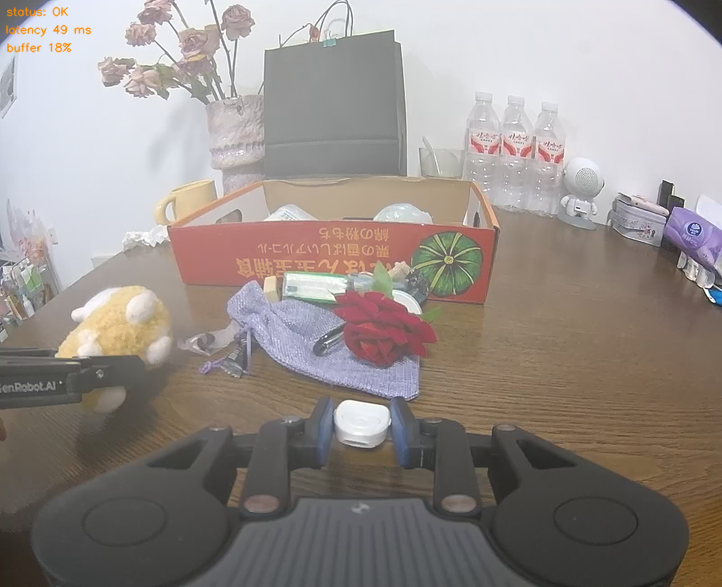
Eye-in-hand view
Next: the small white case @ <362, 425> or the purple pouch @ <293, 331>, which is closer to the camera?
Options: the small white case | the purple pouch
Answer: the small white case
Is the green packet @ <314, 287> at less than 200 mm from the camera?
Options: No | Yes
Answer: No
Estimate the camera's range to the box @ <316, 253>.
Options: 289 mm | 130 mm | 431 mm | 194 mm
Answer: 289 mm
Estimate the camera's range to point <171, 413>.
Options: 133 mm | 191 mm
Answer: 191 mm
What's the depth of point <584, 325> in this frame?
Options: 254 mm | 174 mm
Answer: 254 mm
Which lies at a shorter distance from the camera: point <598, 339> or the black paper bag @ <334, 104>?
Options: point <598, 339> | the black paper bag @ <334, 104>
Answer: point <598, 339>
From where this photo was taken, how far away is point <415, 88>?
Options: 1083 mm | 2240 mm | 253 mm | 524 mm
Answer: 524 mm
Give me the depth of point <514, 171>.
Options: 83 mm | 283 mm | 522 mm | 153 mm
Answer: 522 mm
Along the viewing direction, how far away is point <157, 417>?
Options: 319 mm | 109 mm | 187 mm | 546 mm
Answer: 187 mm
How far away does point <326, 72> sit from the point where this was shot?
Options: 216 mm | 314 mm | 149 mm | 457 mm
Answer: 457 mm
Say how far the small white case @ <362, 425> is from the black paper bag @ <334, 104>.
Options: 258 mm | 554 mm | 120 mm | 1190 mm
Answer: 554 mm
